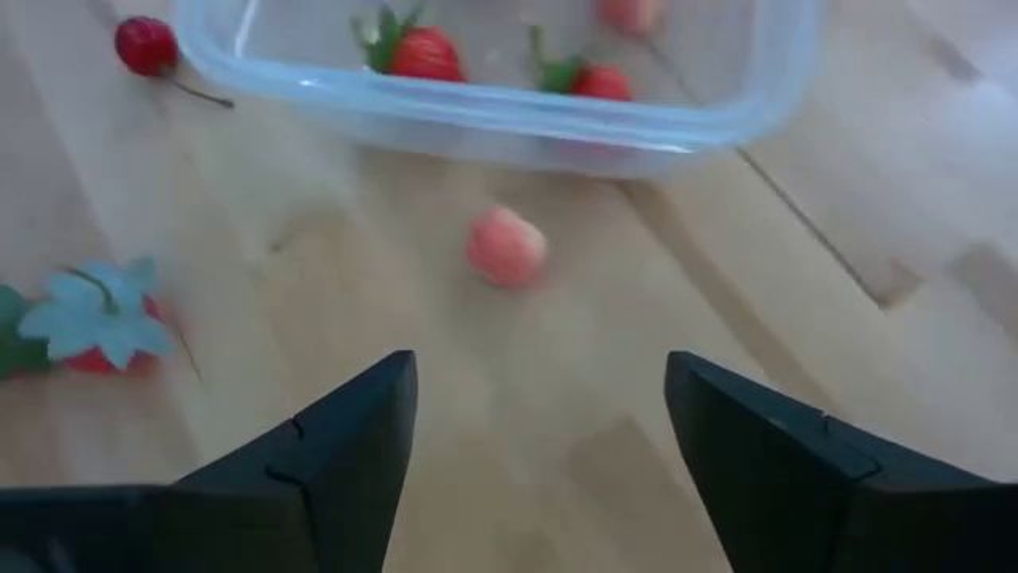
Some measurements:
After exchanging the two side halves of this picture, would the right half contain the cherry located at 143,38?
yes
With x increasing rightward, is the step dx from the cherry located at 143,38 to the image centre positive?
yes
